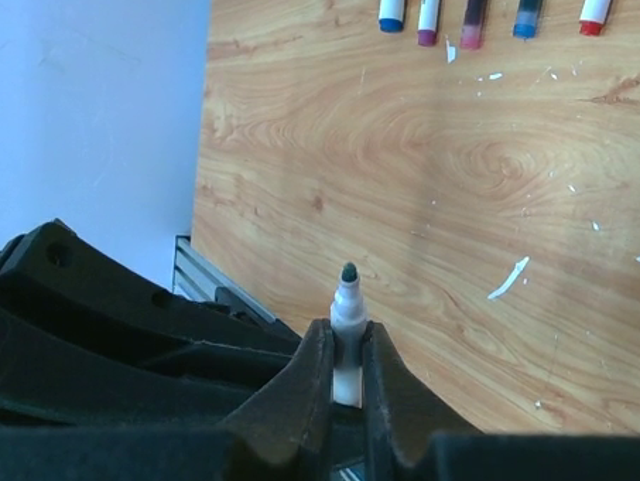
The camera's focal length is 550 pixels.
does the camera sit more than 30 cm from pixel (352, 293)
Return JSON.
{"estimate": false}
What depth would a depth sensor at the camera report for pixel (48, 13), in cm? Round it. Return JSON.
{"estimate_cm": 69}
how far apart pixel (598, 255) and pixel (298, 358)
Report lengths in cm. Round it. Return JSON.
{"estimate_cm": 17}
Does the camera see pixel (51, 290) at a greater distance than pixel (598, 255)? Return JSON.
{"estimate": false}
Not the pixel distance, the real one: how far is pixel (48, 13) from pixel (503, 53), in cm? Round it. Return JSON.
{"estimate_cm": 61}
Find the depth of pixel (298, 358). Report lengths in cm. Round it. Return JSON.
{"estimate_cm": 11}
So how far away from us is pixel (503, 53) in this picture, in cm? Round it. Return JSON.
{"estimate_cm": 28}
